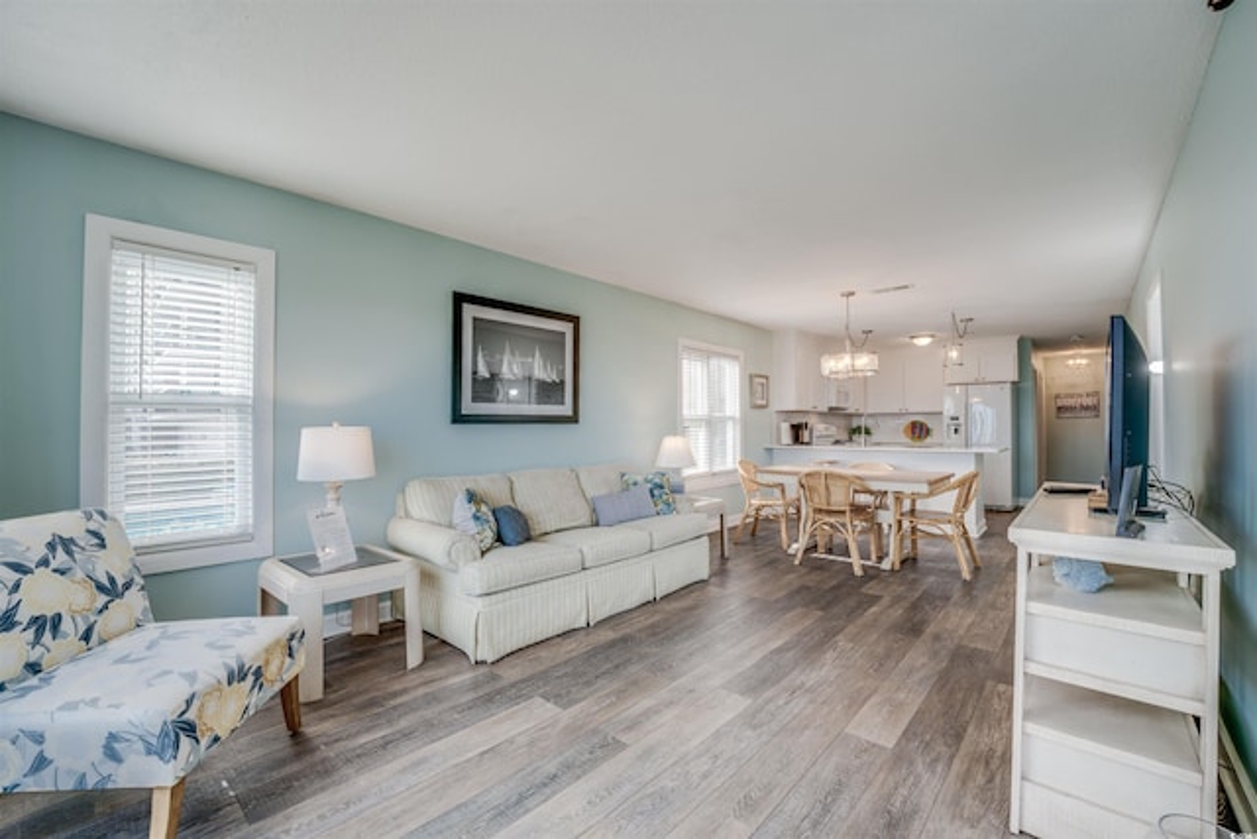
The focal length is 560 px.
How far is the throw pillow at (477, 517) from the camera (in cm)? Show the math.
Opposite edges: (454, 499), (497, 542)
Physical span ≈ 35.4 cm
Span in the image = √((497 − 454)² + (542 − 499)²) = 61 px
Depth = focal length × physical span / span in the image = 560 × 35.4 / 61 = 325.0 cm
